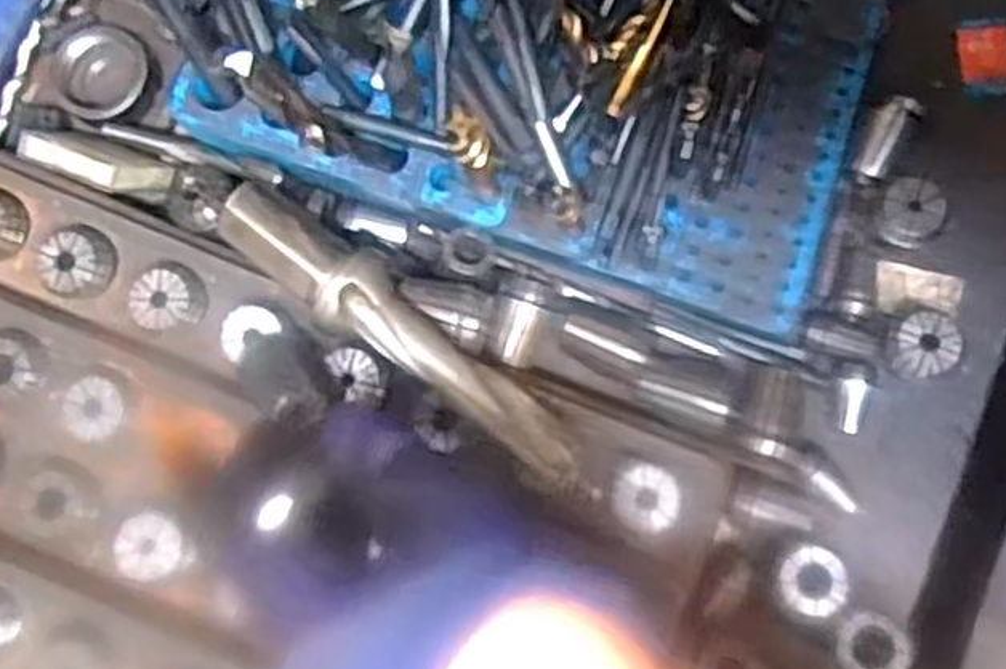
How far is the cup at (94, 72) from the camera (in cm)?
53.3
